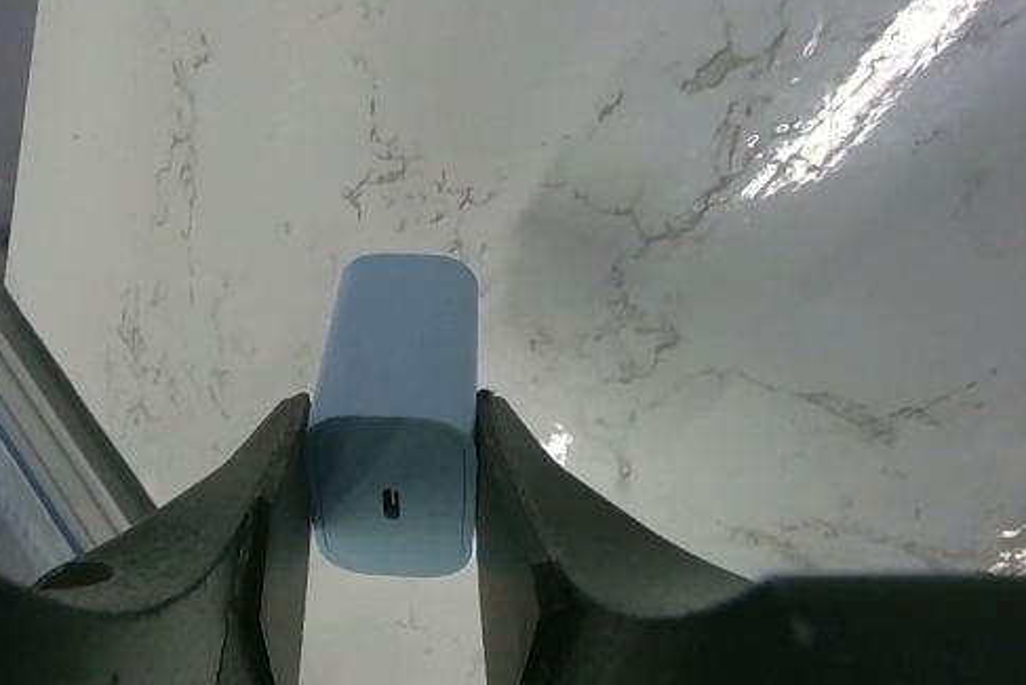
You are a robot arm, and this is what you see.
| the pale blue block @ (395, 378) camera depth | 0.132 m. |
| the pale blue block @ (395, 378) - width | 0.025 m. |
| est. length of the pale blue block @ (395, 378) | 0.060 m. |
